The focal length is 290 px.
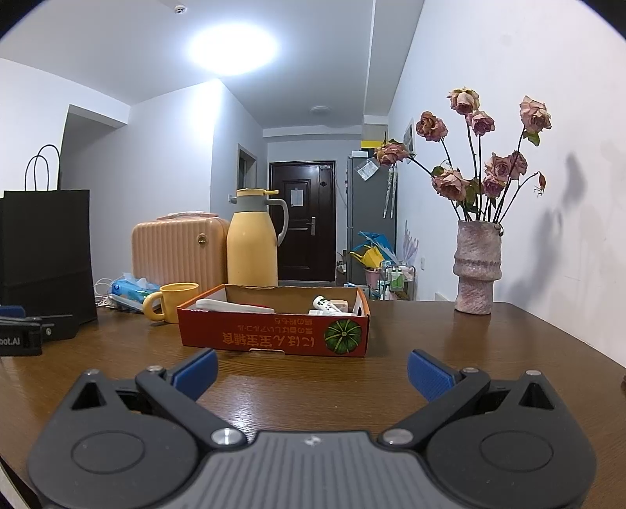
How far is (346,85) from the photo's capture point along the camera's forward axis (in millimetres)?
2924

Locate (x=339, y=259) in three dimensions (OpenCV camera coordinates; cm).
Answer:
(43.4, -40.5, 493.2)

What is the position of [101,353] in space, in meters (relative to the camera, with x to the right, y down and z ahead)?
(-0.382, 0.127, 0.408)

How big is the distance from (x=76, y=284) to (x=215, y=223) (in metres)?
0.399

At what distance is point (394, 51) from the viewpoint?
1.868 metres

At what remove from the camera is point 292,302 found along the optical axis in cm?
67.5

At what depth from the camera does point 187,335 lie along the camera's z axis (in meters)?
0.472

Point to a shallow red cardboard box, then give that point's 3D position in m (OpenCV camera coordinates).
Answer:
(274, 337), at (-0.063, 0.086, 0.455)

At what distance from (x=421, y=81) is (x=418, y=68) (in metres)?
0.155

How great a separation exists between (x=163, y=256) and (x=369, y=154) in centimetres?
293.4

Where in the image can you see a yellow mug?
(172,302)

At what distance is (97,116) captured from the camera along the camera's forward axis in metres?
2.302

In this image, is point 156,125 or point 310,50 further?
point 156,125

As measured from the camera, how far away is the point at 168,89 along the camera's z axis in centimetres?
261.2

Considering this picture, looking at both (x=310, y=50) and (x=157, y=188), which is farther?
(x=157, y=188)

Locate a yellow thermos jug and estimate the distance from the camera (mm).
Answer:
[252, 243], 728 mm

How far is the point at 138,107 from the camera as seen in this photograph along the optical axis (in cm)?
272.2

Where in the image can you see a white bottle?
(327, 304)

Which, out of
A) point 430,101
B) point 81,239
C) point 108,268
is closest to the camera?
point 81,239

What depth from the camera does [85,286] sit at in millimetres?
545

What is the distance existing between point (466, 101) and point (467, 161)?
76.1 cm
